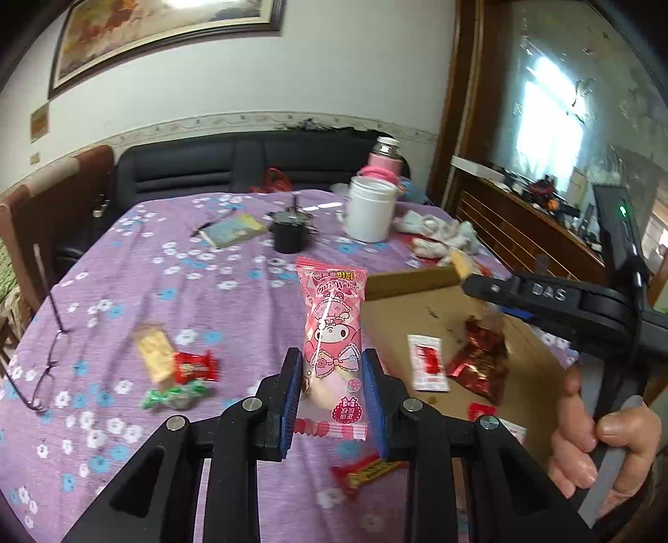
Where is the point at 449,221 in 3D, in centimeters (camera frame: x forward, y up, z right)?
(61.7, 17.8, 31.8)

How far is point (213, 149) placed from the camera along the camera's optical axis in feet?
3.854

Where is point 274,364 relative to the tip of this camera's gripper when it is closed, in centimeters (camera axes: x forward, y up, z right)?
(11.3, -4.1, -5.5)

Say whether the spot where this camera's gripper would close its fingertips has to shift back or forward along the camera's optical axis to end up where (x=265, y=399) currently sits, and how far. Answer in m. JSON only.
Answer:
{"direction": "back", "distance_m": 0.047}

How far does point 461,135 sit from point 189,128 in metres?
1.734

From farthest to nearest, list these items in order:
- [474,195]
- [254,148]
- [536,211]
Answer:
[254,148]
[474,195]
[536,211]

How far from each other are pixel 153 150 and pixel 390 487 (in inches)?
68.73

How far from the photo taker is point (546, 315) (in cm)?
10.9

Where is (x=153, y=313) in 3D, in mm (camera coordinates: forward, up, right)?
(266, -32, -222)

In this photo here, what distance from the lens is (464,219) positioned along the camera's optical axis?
123.0 centimetres

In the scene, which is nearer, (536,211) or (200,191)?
(536,211)

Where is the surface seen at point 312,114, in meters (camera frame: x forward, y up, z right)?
(1.350, 1.098, -0.112)

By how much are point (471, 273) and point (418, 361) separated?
0.111 meters

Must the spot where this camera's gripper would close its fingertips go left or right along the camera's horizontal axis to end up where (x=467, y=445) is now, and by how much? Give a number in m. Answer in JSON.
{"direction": "right", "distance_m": 0.043}

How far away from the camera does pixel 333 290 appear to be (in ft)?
0.425

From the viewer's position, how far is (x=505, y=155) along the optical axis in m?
1.051

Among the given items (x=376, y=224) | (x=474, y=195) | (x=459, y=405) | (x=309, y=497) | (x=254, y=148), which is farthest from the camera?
(x=254, y=148)

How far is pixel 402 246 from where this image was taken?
1.542 feet

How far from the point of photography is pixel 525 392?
226 mm

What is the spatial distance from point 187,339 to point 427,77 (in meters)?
2.023

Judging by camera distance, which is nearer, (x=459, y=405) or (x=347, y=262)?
(x=459, y=405)

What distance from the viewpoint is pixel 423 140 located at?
1.565 m

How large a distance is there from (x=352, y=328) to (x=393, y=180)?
1.508ft

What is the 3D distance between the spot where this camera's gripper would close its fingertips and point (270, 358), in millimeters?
137

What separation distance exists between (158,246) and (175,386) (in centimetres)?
30.4

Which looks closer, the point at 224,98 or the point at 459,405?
the point at 459,405

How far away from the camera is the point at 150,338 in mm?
231
